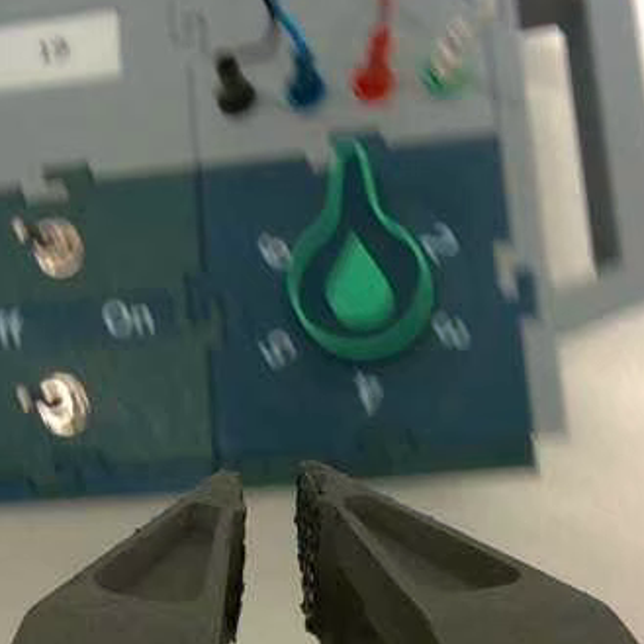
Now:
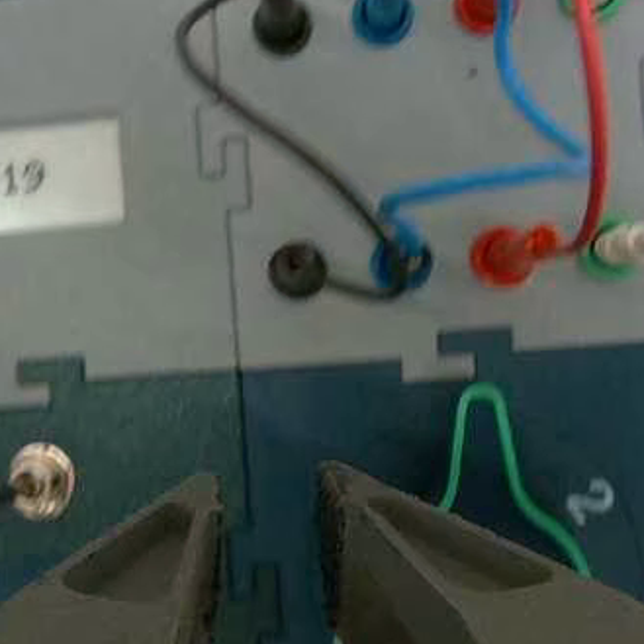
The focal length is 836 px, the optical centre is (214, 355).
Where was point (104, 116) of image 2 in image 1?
[107, 7]
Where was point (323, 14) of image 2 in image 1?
out of view
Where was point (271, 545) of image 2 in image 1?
[217, 282]
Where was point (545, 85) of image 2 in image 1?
out of view
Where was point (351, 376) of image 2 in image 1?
[272, 166]
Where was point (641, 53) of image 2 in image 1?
out of view
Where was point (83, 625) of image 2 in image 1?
on the gripper
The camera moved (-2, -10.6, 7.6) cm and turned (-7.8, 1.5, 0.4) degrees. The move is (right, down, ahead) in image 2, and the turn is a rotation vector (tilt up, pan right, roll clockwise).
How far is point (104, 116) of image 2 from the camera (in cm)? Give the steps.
Same point in image 1: (107, 7)
Lens distortion: small
Without the rotation = (107, 7) rotated by (7.8, -1.5, -0.4) degrees = (73, -136)
Disparity in y = -136 - 116 = -252 px
Pixels from centre = -136 - 355 = -491 px
Depth = (focal length · move down - pixels from centre · move ahead) / disparity = (836 · (-10.6) - (-491) · 7.6) / (-252) = (-8861.6 - (-3731.6)) / (-252) = -5130 / (-252) = 20.4 cm
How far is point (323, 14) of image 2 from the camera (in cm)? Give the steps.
Same point in image 1: out of view, so can't triangulate
Depth by eye ≈ 19.2 cm
